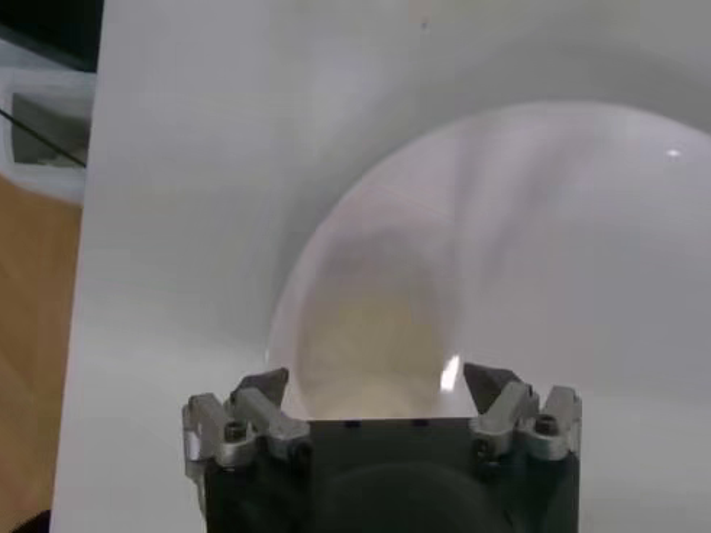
Query: distance from camera to the pale baozi @ (377, 326)?
a) 52.8 centimeters
b) 27.1 centimeters
c) 13.9 centimeters
d) 103.0 centimeters
Result: b
Query: What's the distance from my viewpoint to the spot at pixel (610, 102)?
a) 14.4 centimeters
b) 4.0 centimeters
c) 7.6 centimeters
d) 27.3 centimeters
Result: d
Query: Give the depth of the spot at pixel (252, 391) relative to the camera.
a) 17.9 centimeters
b) 25.4 centimeters
c) 8.9 centimeters
d) 12.6 centimeters
Result: a
Query: What's the range from the camera to the spot at pixel (148, 493)?
a) 28.8 centimeters
b) 107.4 centimeters
c) 44.6 centimeters
d) 69.2 centimeters
Result: a
Query: Does the spot at pixel (34, 129) or the spot at pixel (668, 427) sit farther from the camera?
a) the spot at pixel (34, 129)
b) the spot at pixel (668, 427)
Result: a
Query: What depth would a depth sensor at the camera report for the spot at pixel (685, 31)?
a) 27.1 centimeters
b) 15.3 centimeters
c) 85.2 centimeters
d) 48.1 centimeters
Result: a
Query: From this vantage point, how far off is the spot at pixel (167, 381)?
a) 62.1 centimeters
b) 29.1 centimeters
Result: b
